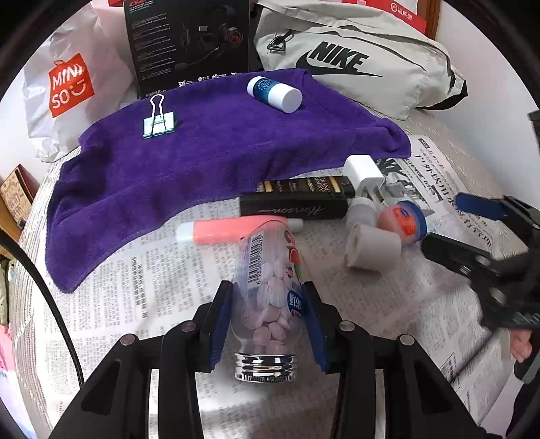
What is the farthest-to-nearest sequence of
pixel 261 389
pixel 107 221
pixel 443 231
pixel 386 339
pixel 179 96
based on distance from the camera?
pixel 179 96 → pixel 443 231 → pixel 107 221 → pixel 261 389 → pixel 386 339

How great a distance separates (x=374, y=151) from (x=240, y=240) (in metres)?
0.165

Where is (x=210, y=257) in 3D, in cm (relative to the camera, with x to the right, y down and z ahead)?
(-3.8, 1.5, 13.7)

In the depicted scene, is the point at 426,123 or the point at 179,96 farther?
the point at 426,123

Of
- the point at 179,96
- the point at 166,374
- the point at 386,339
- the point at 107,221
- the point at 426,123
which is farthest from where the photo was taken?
the point at 426,123

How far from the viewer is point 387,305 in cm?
11.7

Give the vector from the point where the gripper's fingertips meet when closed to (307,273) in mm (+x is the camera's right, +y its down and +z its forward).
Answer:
(27, -10, 1)

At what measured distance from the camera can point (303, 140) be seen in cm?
14.7

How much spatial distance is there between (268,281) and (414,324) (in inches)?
4.33

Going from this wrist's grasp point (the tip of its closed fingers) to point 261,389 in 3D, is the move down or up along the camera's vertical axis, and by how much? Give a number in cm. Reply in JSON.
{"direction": "down", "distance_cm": 5.0}

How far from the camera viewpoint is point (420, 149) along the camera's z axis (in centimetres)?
21.0

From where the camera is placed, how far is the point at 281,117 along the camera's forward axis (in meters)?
0.224

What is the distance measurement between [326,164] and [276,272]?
0.408 feet

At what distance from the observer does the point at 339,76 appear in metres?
0.253

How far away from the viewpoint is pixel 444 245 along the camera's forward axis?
0.296 feet

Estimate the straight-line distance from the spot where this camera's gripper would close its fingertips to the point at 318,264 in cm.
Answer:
3.8

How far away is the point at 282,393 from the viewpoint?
0.089 m

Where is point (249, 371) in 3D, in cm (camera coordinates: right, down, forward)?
(-0.8, 6.1, 7.8)

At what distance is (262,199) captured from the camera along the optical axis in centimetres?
13.7

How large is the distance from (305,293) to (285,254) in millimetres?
22

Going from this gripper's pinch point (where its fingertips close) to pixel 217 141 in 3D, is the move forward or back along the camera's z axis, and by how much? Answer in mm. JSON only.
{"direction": "forward", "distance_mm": 64}

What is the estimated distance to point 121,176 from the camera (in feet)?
0.567

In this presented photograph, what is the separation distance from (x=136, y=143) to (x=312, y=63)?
29.9 cm

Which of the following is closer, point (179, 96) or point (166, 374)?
point (166, 374)

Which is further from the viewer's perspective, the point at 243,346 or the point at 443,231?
the point at 443,231

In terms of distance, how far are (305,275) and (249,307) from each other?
5.2 cm

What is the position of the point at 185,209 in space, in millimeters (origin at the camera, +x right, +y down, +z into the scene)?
(-65, -20, 156)
